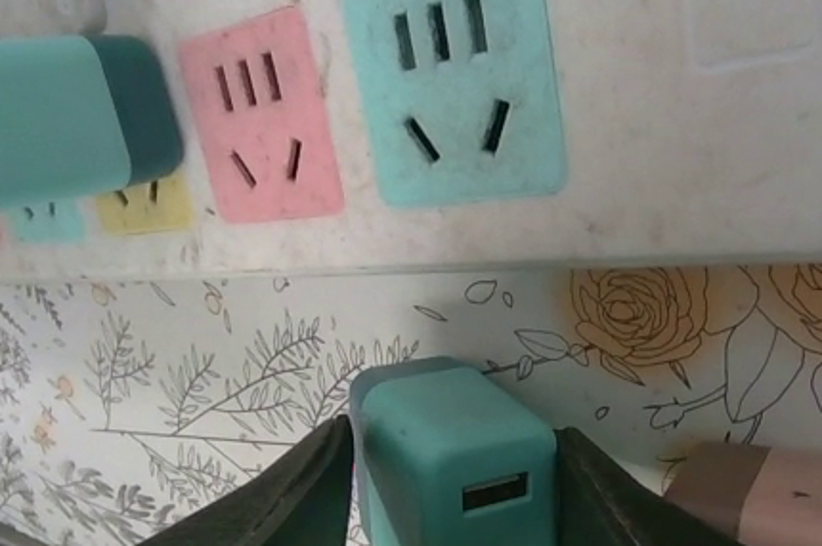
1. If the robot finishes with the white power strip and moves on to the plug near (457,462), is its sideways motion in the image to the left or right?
left
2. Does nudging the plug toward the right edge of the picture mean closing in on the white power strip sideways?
yes
